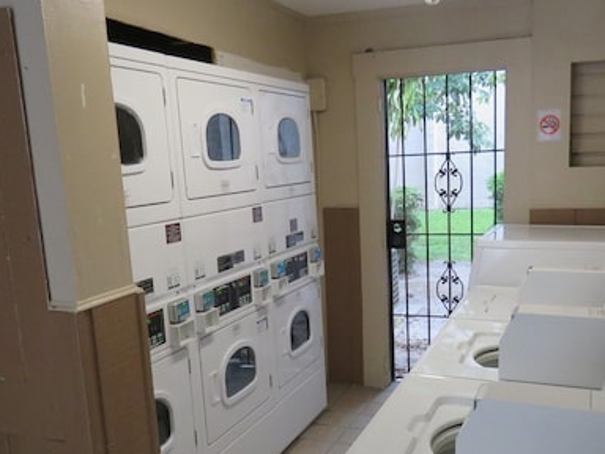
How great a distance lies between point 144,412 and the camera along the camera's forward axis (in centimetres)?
196

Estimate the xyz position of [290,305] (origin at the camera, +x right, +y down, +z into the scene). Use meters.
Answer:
(-0.07, 0.48, 3.75)

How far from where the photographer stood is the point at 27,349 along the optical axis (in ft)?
5.90

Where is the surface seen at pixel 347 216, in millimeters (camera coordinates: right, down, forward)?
(337, -71, 4593)

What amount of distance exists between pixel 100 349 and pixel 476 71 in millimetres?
3244

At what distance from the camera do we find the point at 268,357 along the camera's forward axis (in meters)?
3.50

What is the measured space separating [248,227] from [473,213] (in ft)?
5.95

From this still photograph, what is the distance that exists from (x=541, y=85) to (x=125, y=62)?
266 centimetres

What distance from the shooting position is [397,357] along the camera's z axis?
4.75 m

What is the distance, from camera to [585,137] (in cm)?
395

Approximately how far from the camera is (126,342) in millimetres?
1882

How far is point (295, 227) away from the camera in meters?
3.84

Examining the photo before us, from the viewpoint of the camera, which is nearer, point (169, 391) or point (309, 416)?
point (169, 391)

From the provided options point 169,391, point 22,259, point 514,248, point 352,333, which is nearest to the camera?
point 22,259

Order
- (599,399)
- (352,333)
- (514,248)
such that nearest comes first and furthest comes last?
(599,399)
(514,248)
(352,333)

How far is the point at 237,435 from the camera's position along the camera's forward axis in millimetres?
3159

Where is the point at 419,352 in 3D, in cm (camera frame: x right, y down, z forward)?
(91, 97, 470)

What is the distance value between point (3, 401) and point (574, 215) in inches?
135

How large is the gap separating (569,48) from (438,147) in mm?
1026

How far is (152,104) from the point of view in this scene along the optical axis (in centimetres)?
262

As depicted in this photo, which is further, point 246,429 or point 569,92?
point 569,92

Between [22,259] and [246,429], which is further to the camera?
[246,429]

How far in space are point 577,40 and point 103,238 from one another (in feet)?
10.7
